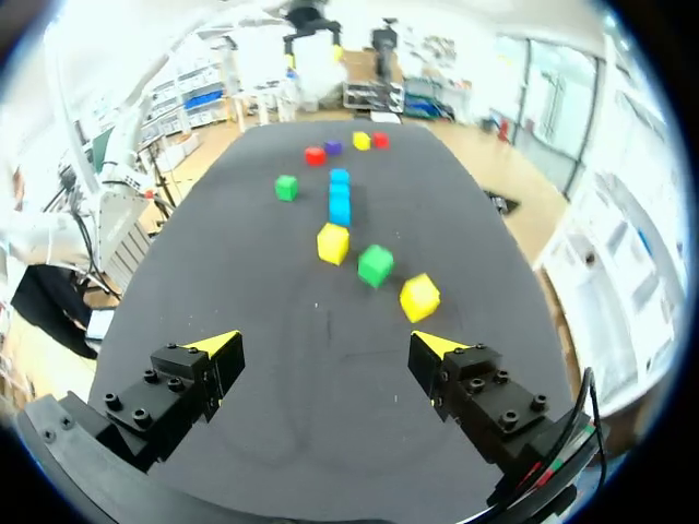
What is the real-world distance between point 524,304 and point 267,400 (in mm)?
358

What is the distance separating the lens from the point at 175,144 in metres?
2.464

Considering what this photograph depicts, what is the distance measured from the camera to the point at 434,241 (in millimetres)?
331

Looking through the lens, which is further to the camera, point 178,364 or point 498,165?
point 498,165

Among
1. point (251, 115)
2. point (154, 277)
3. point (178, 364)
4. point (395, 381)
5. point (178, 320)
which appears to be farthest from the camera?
point (251, 115)

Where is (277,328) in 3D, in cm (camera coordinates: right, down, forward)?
(-6.3, 8.2, 24.3)

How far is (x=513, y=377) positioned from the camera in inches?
7.21

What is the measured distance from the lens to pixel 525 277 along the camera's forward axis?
10.94 inches

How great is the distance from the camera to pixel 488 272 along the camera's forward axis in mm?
289

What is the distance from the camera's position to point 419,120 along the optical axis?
3.440 m

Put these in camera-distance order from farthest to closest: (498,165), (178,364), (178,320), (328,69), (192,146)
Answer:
1. (328,69)
2. (192,146)
3. (498,165)
4. (178,320)
5. (178,364)

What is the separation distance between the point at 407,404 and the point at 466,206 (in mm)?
371

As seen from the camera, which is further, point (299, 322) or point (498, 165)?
point (498, 165)

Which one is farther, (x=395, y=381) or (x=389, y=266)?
(x=389, y=266)

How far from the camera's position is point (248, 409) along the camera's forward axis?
178 mm

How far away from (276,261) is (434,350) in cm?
25.9

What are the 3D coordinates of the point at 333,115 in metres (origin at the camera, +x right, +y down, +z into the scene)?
(-0.016, -2.363, 3.413)

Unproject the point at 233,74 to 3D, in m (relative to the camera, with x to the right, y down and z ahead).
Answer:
(-1.847, -3.277, 2.946)

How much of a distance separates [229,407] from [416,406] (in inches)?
7.34

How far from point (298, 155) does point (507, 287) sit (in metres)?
0.527

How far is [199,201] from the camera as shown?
41.8cm

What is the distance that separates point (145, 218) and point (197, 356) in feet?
7.856

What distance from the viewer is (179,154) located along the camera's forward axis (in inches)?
96.41
